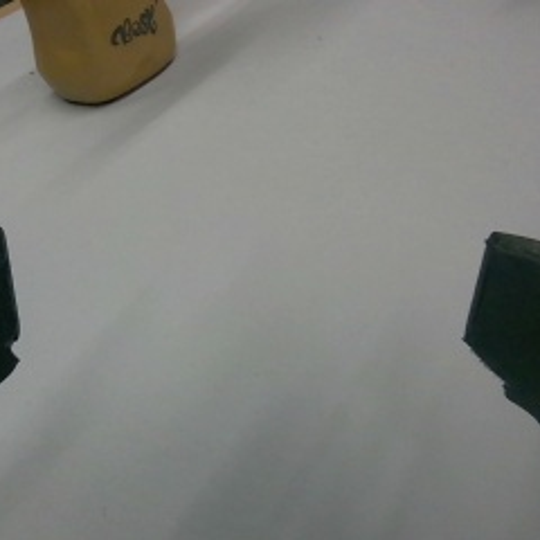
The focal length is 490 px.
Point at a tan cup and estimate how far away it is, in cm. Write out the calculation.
Location: (102, 39)
Edges: (34, 51), (174, 51)
Size in pixels = 174 − 34 = 140 px
True size ≈ 7.9 cm
Distance from the camera = focal length × true size ÷ size in pixels = 490 × 7.9 ÷ 140 = 27.6 cm
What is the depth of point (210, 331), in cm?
16.1
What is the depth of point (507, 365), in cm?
8.1
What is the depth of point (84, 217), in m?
0.21
